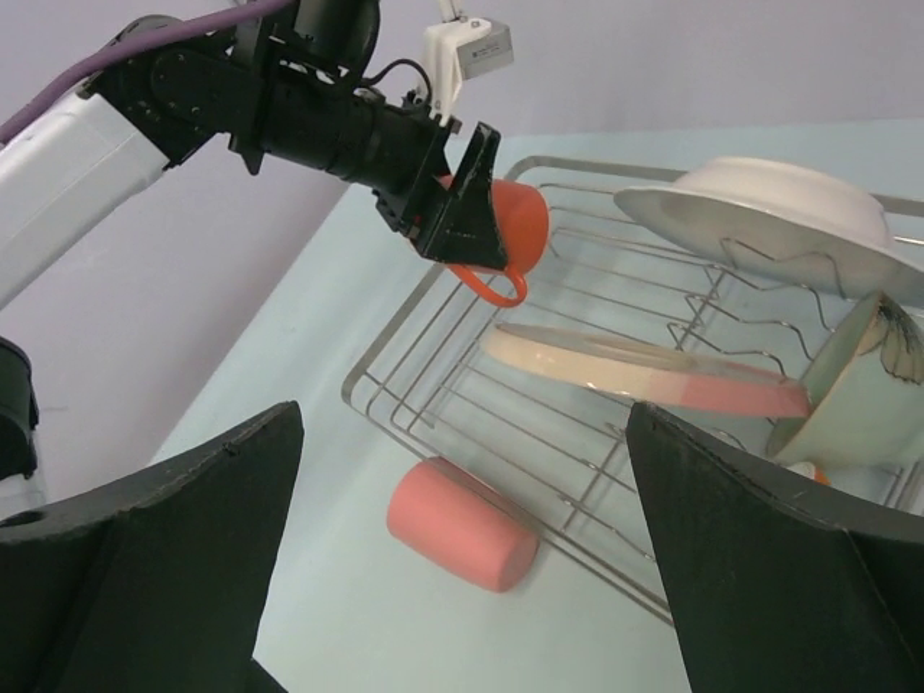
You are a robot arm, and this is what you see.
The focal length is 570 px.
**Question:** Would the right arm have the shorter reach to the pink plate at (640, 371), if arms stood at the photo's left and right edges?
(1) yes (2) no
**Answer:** (1)

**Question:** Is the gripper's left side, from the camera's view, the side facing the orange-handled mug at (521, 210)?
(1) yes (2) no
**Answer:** (2)

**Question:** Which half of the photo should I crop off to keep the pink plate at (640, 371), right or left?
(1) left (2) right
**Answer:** (1)

